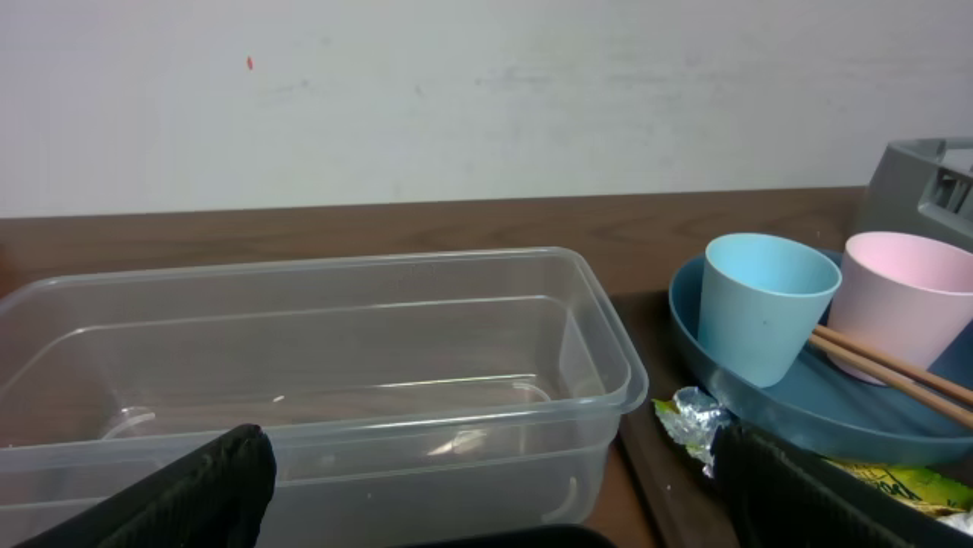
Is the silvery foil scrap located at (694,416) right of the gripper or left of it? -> right
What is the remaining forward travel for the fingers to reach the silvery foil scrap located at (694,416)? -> 15.4 centimeters
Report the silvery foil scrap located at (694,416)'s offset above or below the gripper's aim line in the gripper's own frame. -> down 13.0 centimeters
